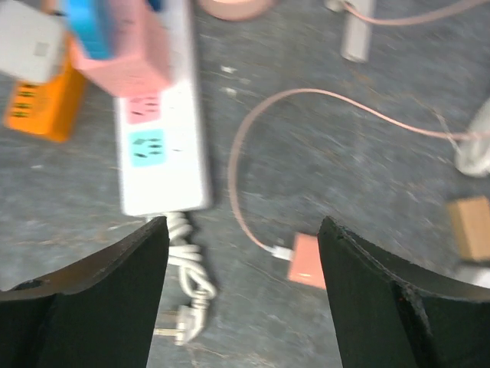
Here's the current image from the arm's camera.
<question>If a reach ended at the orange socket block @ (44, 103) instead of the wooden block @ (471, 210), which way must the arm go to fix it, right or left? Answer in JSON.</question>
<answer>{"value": "right"}</answer>
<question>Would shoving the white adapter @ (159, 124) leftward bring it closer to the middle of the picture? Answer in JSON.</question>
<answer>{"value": "no"}</answer>
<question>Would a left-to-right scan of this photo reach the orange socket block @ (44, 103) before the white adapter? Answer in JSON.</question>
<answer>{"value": "yes"}</answer>
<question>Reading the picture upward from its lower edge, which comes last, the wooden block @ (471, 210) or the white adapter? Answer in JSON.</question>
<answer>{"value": "the white adapter"}</answer>
